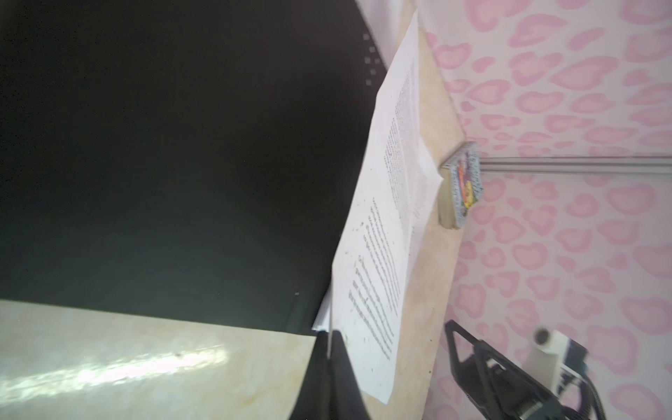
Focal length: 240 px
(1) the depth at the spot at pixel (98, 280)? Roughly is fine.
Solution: 13 cm
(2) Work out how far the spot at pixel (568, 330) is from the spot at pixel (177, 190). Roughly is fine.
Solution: 81 cm
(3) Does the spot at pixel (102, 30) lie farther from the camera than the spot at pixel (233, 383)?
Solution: no
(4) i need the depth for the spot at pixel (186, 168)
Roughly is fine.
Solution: 15 cm
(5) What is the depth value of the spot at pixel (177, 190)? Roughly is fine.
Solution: 15 cm
